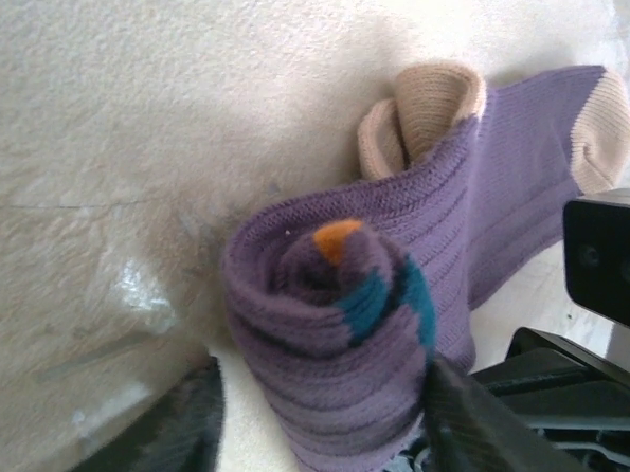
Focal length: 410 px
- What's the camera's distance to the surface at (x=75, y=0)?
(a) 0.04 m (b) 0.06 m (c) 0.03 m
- b
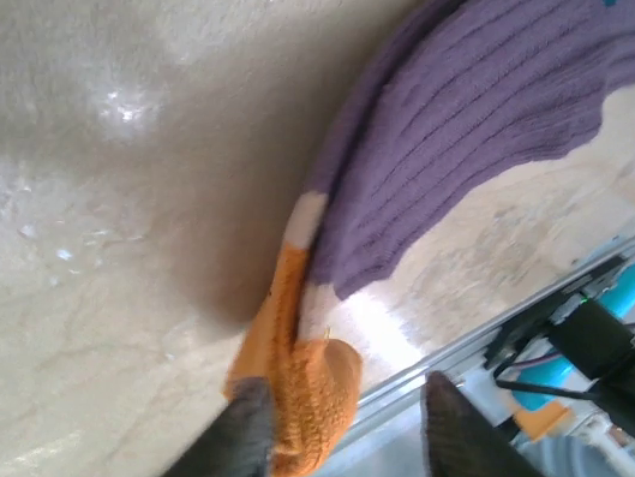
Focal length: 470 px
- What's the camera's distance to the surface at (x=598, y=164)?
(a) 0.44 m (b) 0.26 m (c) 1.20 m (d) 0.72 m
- b
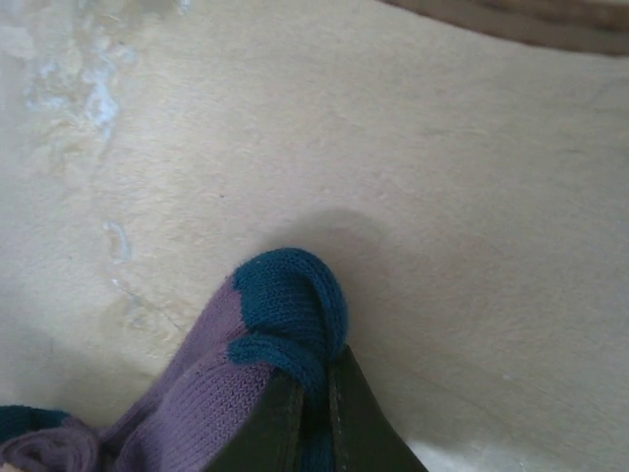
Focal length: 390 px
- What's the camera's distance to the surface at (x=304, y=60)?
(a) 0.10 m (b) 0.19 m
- a
